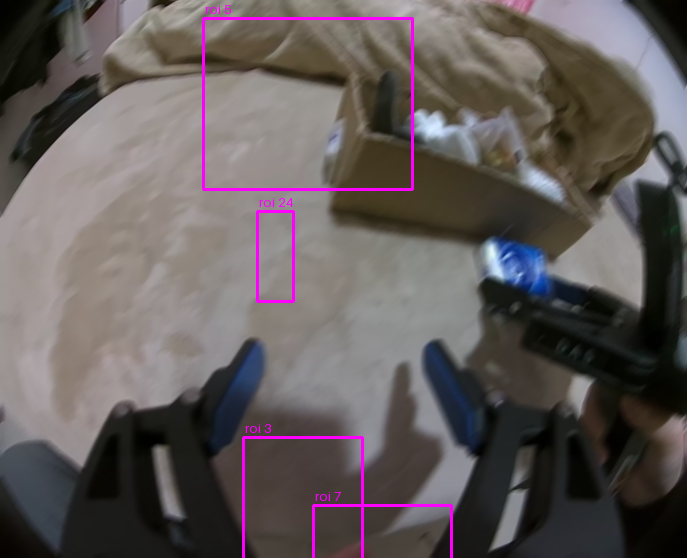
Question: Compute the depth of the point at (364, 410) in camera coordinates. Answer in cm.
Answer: 12.4

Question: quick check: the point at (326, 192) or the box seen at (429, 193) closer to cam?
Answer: box seen at (429, 193)

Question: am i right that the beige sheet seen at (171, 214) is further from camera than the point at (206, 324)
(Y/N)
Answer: Y

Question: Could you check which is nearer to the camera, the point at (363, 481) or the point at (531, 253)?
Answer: point at (363, 481)

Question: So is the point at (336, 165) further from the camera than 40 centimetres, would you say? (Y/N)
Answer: N

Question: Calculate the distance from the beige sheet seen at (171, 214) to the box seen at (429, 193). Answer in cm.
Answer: 17.0

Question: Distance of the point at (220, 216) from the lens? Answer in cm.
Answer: 15.4

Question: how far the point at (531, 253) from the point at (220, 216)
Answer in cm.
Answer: 23.4

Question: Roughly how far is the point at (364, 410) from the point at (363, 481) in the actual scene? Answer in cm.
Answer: 4.1

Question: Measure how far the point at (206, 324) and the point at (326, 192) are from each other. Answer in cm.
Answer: 12.1

